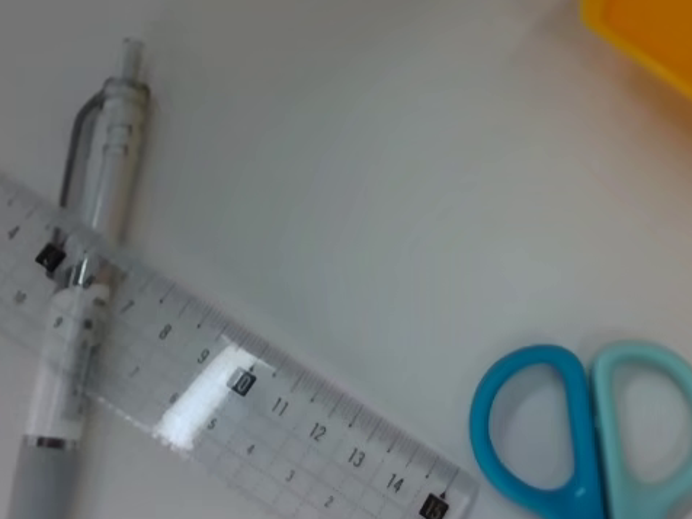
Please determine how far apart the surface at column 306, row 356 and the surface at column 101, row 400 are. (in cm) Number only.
4.6
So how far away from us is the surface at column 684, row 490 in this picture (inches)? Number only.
7.3
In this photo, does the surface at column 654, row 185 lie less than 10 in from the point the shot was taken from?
yes
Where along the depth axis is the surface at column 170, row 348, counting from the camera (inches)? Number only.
7.9
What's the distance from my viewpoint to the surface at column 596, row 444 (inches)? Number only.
7.4
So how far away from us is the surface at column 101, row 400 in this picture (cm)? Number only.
20.0
